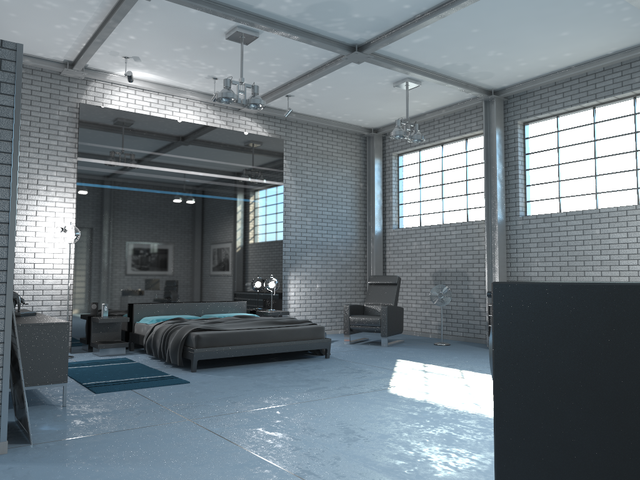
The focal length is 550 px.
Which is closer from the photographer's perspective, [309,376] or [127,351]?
[309,376]

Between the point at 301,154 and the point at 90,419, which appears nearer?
the point at 90,419

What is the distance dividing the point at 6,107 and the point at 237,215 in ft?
19.1

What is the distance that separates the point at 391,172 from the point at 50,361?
7.71 meters

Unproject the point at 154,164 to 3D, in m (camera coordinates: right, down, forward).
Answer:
(-2.51, -1.15, 8.39)

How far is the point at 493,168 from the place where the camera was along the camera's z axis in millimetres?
8695

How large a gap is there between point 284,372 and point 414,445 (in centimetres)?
288

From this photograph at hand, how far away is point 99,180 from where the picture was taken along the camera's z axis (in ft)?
25.9

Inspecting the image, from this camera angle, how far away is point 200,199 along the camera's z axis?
8814 millimetres

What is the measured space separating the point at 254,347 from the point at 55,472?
364 cm

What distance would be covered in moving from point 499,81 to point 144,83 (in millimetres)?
5322

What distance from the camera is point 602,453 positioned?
0.53 metres

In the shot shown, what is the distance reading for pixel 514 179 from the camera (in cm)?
863

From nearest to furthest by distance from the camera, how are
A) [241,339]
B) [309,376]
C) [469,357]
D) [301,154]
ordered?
[309,376] < [241,339] < [469,357] < [301,154]

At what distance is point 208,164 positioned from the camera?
8921 mm

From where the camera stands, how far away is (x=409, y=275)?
10.4 metres

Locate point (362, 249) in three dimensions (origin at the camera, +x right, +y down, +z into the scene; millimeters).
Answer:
(834, 179, 10951)

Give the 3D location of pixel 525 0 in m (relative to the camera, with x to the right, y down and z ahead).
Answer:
(2.19, -2.54, 5.88)

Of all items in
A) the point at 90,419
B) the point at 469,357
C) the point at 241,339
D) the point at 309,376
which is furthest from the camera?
the point at 469,357

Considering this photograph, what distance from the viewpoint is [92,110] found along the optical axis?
790 centimetres

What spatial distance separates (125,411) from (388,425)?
2.05m

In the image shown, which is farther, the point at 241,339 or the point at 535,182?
the point at 535,182

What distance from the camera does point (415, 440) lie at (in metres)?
3.59
